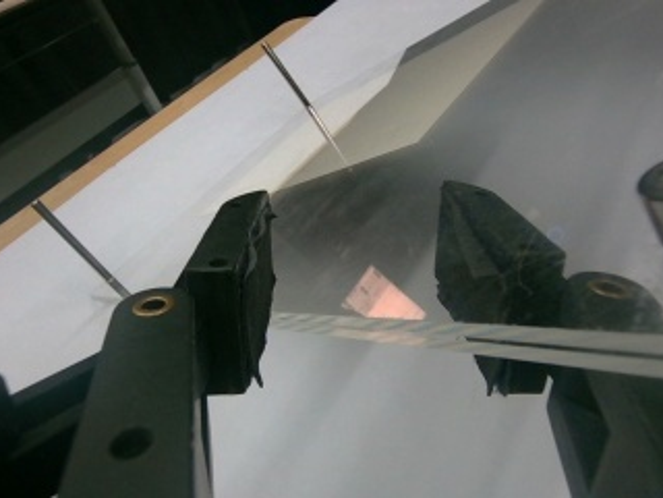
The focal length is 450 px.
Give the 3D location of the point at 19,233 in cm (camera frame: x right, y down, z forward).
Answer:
(-29.8, -1.5, 42.7)

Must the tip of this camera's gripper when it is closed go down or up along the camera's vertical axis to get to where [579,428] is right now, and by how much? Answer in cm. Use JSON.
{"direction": "down", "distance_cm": 3.2}

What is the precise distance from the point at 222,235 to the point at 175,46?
2009 mm

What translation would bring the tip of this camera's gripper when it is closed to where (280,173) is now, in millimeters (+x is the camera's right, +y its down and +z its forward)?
(-44, -53, 237)

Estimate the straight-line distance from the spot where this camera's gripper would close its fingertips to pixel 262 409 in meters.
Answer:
0.128

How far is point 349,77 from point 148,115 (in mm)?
1644

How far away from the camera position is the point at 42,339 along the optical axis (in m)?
0.279

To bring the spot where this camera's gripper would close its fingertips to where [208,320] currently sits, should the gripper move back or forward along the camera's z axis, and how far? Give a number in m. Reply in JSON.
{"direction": "back", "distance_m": 0.023}

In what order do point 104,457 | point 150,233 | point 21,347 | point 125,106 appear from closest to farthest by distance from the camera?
point 104,457, point 21,347, point 150,233, point 125,106

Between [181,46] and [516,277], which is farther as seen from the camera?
[181,46]

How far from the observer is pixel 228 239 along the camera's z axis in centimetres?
9.7

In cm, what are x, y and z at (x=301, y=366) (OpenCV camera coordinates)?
(-1.4, 5.6, 21.5)

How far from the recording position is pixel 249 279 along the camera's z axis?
0.304 feet

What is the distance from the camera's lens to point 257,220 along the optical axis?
0.112 m

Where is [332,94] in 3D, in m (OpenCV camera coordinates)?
(0.001, -0.144, 0.419)

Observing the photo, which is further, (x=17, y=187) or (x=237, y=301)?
(x=17, y=187)

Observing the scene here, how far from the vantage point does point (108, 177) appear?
0.421m

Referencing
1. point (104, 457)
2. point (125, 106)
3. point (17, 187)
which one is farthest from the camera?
point (125, 106)

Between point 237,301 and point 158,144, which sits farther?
point 158,144

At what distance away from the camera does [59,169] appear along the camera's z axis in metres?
1.649

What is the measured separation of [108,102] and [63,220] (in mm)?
1580

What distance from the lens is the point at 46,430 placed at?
0.216 ft

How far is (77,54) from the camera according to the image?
160.8 centimetres

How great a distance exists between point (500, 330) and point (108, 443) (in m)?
0.061

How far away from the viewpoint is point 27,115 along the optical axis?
1559 millimetres

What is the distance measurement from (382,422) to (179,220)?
0.222 meters

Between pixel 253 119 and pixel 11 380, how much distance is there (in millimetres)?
285
